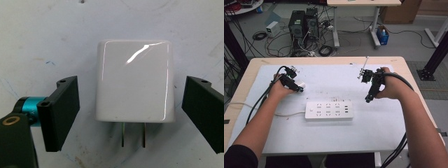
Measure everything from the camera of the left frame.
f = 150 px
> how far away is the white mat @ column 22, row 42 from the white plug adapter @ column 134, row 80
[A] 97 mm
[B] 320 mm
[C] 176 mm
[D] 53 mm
A
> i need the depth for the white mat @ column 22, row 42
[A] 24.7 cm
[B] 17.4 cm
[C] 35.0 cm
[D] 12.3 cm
D
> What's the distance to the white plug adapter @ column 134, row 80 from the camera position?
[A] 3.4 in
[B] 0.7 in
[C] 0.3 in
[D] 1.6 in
A
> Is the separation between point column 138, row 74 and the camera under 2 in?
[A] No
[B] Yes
A
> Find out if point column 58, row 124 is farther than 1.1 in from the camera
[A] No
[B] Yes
B
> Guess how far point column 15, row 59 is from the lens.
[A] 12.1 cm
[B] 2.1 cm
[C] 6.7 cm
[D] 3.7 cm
A
